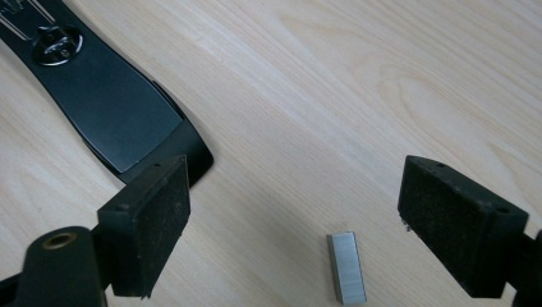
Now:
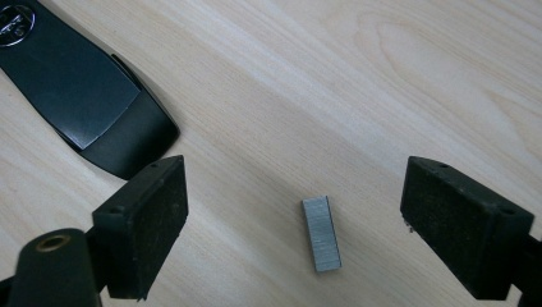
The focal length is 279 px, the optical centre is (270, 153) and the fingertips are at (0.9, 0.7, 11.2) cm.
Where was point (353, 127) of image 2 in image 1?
[375, 167]
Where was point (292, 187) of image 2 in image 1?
[319, 221]
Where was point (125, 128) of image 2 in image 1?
[164, 154]
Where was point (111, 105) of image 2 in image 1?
[153, 131]
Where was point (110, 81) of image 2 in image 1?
[152, 106]
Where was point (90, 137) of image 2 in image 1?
[129, 161]
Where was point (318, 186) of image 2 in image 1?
[343, 222]
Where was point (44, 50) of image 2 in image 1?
[87, 72]
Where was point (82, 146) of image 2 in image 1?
[121, 169]
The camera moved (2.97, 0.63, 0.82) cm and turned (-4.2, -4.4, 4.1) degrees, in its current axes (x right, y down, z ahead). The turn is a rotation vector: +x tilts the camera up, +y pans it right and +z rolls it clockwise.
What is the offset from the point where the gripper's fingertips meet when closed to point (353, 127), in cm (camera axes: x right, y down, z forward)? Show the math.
In image 1: (375, 167)
Lens distortion: small
With the camera's turn undone = (375, 167) rotated by (4.2, 4.4, -4.1) degrees = (400, 138)
Parallax in x = 400 - 353 = 47 px
Pixels from centre = 400 - 270 = 130 px
Depth = (focal length * move right - pixels from centre * move ahead) / parallax = (279 * 2.97 - 130 * 0.82) / 47 = (828.63 - 106.6) / 47 = 722.03 / 47 = 15.4 cm
Right of the camera = (x - centre x) * depth / focal length = (353 - 270) * 15.4 / 279 = 4.6 cm
Down from the camera = (y - centre y) * depth / focal length = (127 - 153) * 15.4 / 279 = -1.4 cm
Offset = (right, down, depth) - fingertips = (4.6, -1.4, 15.4) - (0.9, 0.7, 11.2) = (3.7, -2.1, 4.2) cm
Would the fingertips close on that exact spot? no
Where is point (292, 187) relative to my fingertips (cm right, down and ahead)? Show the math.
In image 1: (319, 221)
Lens distortion: small
With the camera's turn undone = (319, 221) rotated by (4.2, 4.4, -4.1) degrees = (345, 196)
Parallax in x = 345 - 292 = 53 px
Pixels from centre = 345 - 270 = 75 px
Depth = (focal length * move right - pixels from centre * move ahead) / parallax = (279 * 2.97 - 75 * 0.82) / 53 = (828.63 - 61.5) / 53 = 767.13 / 53 = 14.5 cm
Right of the camera = (x - centre x) * depth / focal length = (292 - 270) * 14.5 / 279 = 1.1 cm
Down from the camera = (y - centre y) * depth / focal length = (187 - 153) * 14.5 / 279 = 1.8 cm
Offset = (right, down, depth) - fingertips = (1.1, 1.8, 14.5) - (0.9, 0.7, 11.2) = (0.2, 1.1, 3.3) cm
Would the fingertips close on that exact spot? no
